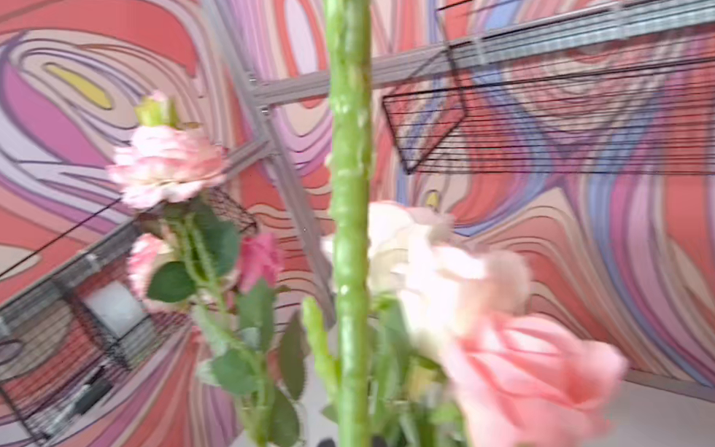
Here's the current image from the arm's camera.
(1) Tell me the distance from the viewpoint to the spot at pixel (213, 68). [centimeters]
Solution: 85.3 cm
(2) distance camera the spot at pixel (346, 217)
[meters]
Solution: 0.076 m
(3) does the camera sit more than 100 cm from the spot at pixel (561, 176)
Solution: nope
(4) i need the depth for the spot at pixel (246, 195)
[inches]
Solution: 36.1 in
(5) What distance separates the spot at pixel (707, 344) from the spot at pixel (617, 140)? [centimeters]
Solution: 27.0 cm
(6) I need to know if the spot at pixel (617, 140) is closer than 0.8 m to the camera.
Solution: yep
